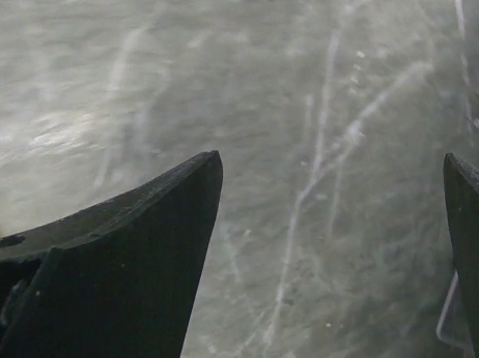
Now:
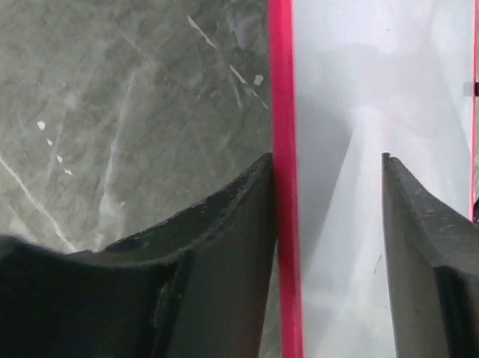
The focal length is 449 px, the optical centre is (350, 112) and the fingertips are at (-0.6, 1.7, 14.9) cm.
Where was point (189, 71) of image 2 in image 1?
[445, 86]
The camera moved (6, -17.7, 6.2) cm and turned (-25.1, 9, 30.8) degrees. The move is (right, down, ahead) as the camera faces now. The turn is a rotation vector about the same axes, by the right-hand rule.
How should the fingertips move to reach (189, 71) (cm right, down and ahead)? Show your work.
In image 1: (445, 86)
Lens distortion: small
Corrected for the turn = (445, 86) rotated by (25.1, -9, -30.8) degrees = (297, -153)
Parallax in y = -153 − 71 = -224 px
Pixels from centre = -153 − 112 = -265 px
Depth = (focal length × move down − pixels from centre × move ahead) ÷ parallax = (449 × (-17.7) − (-265) × 6.2) ÷ (-224) = (-7947.3 − (-1643)) ÷ (-224) = -6304.3 ÷ (-224) = 28.1 cm
Right of the camera = (x − centre x) × depth ÷ focal length = (189 − 350) × 28.1 ÷ 449 = -10.1 cm
Down from the camera = (y − centre y) × depth ÷ focal length = (71 − 112) × 28.1 ÷ 449 = -2.6 cm
Offset = (right, down, depth) − fingertips = (-10.1, -2.6, 28.1) − (-0.6, 1.7, 14.9) = (-9.5, -4.3, 13.2) cm
Between the fingers? no
